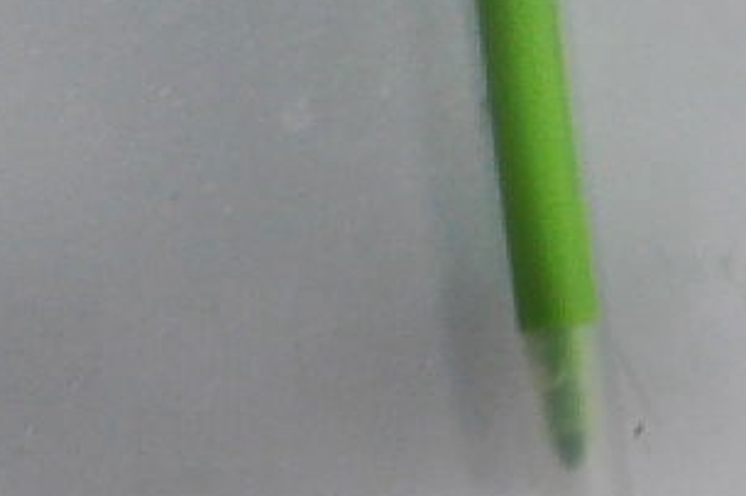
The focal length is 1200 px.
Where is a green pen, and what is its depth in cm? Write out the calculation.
Pixel: (551, 213)
Opposite edges: (498, 151), (573, 141)
Size in pixels = sqrt((573 - 498)**2 + (151 - 141)**2) = 76 px
Physical size ~ 1.5 cm
Depth = focal length * physical size / size in pixels = 1200 * 1.5 / 76 = 23.7 cm
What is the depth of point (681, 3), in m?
0.244
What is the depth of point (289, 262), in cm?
24.3
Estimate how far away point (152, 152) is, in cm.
24.2
